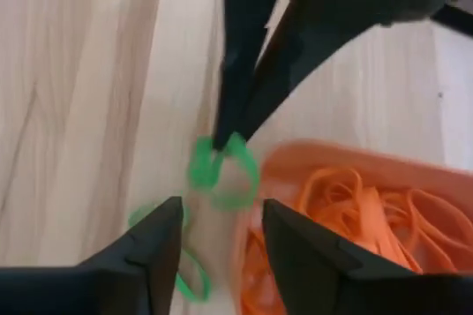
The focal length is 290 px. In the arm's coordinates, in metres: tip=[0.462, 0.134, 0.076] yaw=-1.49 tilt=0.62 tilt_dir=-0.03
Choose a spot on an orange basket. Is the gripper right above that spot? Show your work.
Orange basket: at (304, 155)
Going straight down, the gripper lands at: (204, 219)
Error right in the image ~ 0.050 m
Error up in the image ~ 0.031 m
Image right, in the arm's axes = (cos(yaw), sin(yaw)) = (cos(-1.49), sin(-1.49)) = (0.081, -0.997)
Image up, in the arm's axes = (-sin(yaw), cos(yaw)) = (0.997, 0.081)
Move = error right * image right + error up * image up = 0.050 * (0.081, -0.997) + 0.031 * (0.997, 0.081) = (0.035, -0.047) m
New position = tip + move = (0.462, 0.134) + (0.035, -0.047) = (0.497, 0.087) m
Distance to move = sqrt(0.035**2 + (-0.047)**2) = 0.059 m
Lined up (within 0.02 m)? 0.059 >= 0.02, so no
